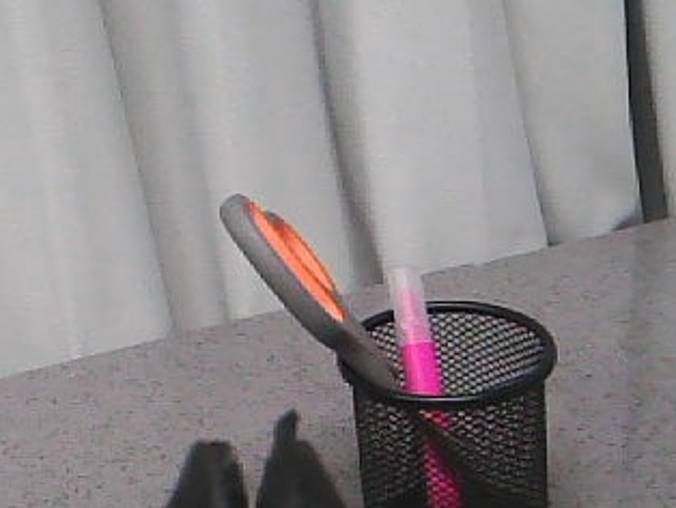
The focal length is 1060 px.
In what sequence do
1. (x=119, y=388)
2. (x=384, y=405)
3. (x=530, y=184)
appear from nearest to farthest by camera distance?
1. (x=384, y=405)
2. (x=119, y=388)
3. (x=530, y=184)

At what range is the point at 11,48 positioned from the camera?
1.976ft

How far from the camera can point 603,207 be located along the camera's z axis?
0.850 m

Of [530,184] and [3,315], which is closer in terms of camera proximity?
[3,315]

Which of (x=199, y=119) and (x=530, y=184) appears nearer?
(x=199, y=119)

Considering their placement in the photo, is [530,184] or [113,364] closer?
[113,364]

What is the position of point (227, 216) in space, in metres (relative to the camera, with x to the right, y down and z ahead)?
(-0.044, -0.015, 0.414)

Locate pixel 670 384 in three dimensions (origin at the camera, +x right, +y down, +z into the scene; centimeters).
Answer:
(17.8, 7.0, 59.6)

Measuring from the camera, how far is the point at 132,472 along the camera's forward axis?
0.551 m

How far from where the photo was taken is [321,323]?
1.344 feet

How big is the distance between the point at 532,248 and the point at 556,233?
58 mm

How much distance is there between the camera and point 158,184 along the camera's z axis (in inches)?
27.22

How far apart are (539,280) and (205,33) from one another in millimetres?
281

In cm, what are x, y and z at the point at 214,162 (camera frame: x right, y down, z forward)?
(-8.0, -5.9, 67.8)

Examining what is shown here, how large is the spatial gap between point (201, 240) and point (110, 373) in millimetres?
111

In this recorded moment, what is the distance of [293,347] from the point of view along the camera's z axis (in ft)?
2.194

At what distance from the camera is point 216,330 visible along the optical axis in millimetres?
700

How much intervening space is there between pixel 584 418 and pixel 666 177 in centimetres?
33.3

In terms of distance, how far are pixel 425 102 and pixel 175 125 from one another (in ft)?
0.554

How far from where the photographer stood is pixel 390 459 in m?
0.438

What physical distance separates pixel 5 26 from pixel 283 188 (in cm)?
20.5

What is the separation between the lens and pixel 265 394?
2.024 ft

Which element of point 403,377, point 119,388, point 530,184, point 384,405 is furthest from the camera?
point 530,184
